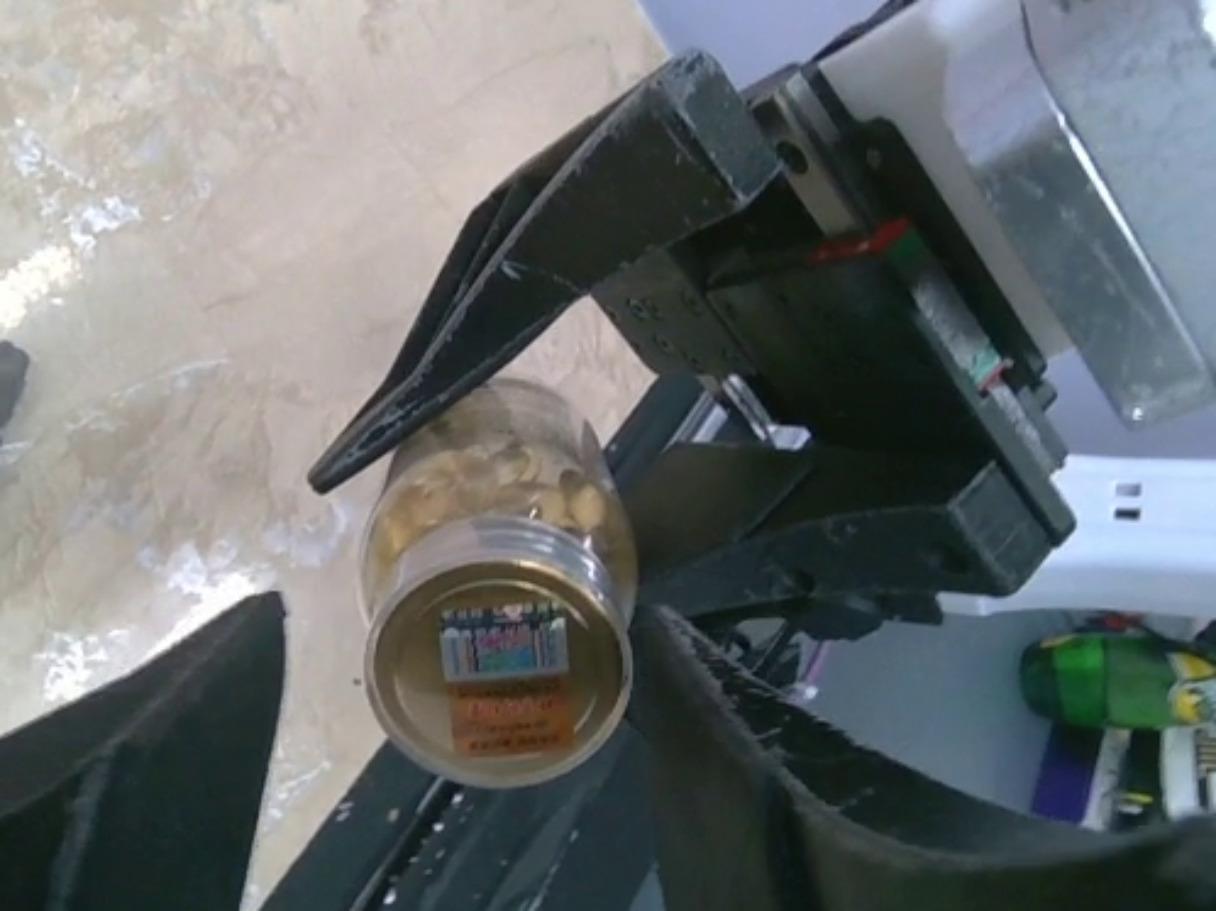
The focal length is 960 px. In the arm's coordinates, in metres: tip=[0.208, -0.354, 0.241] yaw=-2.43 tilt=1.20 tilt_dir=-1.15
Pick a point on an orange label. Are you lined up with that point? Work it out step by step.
Orange label: pixel (518, 716)
Where the gripper would land if lowered straight down: (456, 619)
Error right in the picture ≈ 0.007 m
Error up in the picture ≈ -0.014 m
Picture right, in the arm's axes = (cos(yaw), sin(yaw)) = (cos(-2.43), sin(-2.43)) = (-0.757, -0.653)
Picture up, in the arm's axes = (-sin(yaw), cos(yaw)) = (0.653, -0.757)
Move = error right * picture right + error up * picture up = 0.007 * (-0.757, -0.653) + (-0.014) * (0.653, -0.757) = (-0.014, 0.006) m
New position = tip + move = (0.208, -0.354) + (-0.014, 0.006) = (0.194, -0.348) m
Distance to move = sqrt((-0.014)^2 + 0.006^2) = 0.015 m
Lined up (within 0.02 m)? 0.015 < 0.02, so yes
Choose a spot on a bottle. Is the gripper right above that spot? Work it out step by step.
Bottle: pixel (501, 575)
Where the gripper would land if lowered straight down: (456, 619)
Error right in the picture ≈ -0.002 m
Error up in the picture ≈ 0.005 m
Picture right, in the arm's axes = (cos(yaw), sin(yaw)) = (cos(-2.43), sin(-2.43)) = (-0.757, -0.653)
Picture up, in the arm's axes = (-sin(yaw), cos(yaw)) = (0.653, -0.757)
Move = error right * picture right + error up * picture up = -0.002 * (-0.757, -0.653) + 0.005 * (0.653, -0.757) = (0.005, -0.002) m
New position = tip + move = (0.208, -0.354) + (0.005, -0.002) = (0.213, -0.356) m
Distance to move = sqrt(0.005^2 + (-0.002)^2) = 0.005 m
Lined up (within 0.02 m)? 0.005 < 0.02, so yes
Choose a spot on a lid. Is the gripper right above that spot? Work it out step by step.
Lid: pixel (501, 667)
Where the gripper would land if lowered straight down: (456, 619)
Error right in the picture ≈ 0.002 m
Error up in the picture ≈ -0.007 m
Picture right, in the arm's axes = (cos(yaw), sin(yaw)) = (cos(-2.43), sin(-2.43)) = (-0.757, -0.653)
Picture up, in the arm's axes = (-sin(yaw), cos(yaw)) = (0.653, -0.757)
Move = error right * picture right + error up * picture up = 0.002 * (-0.757, -0.653) + (-0.007) * (0.653, -0.757) = (-0.006, 0.004) m
New position = tip + move = (0.208, -0.354) + (-0.006, 0.004) = (0.202, -0.350) m
Distance to move = sqrt((-0.006)^2 + 0.004^2) = 0.007 m
Lined up (within 0.02 m)? 0.007 < 0.02, so yes
